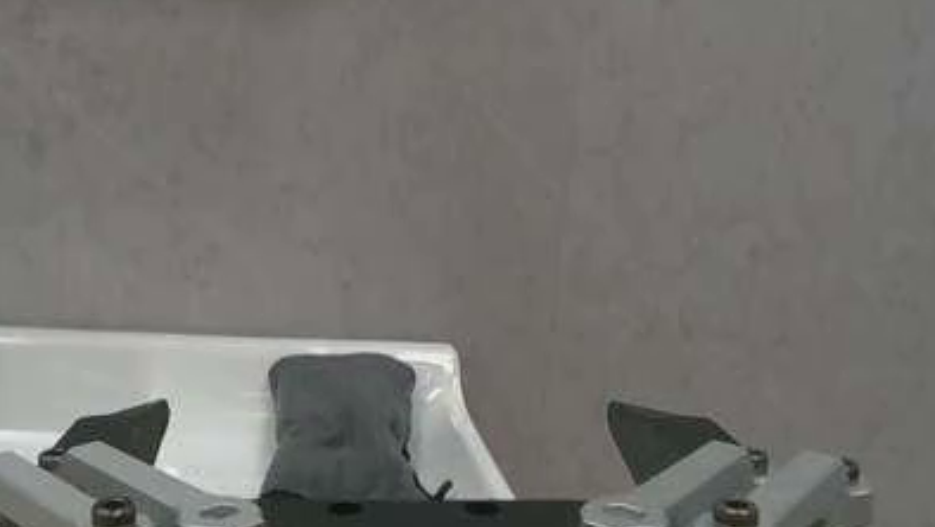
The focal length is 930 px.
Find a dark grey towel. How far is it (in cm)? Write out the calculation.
Location: (342, 402)
Endpoints: (276, 427), (409, 427)
Size in the image = 409 - 276 = 133 px
Actual size: about 8.1 cm
Depth = focal length * actual size / size in the image = 930 * 8.1 / 133 = 56.6 cm
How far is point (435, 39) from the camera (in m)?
0.644
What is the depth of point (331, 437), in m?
0.544
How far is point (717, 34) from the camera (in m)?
0.663
